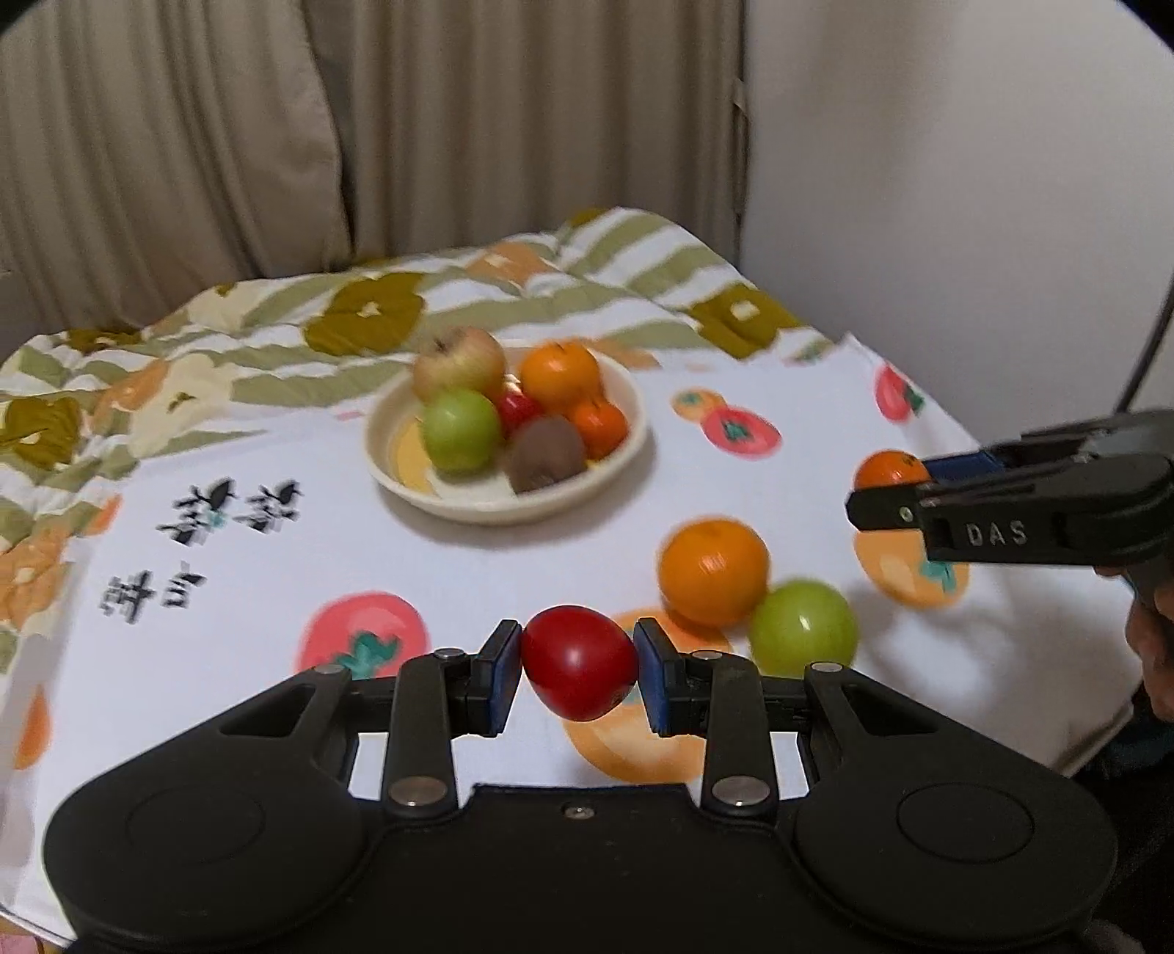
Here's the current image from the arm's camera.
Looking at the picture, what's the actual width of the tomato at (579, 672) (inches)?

Close to 1.1 inches.

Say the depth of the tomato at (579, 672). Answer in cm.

13.1 centimeters, roughly.

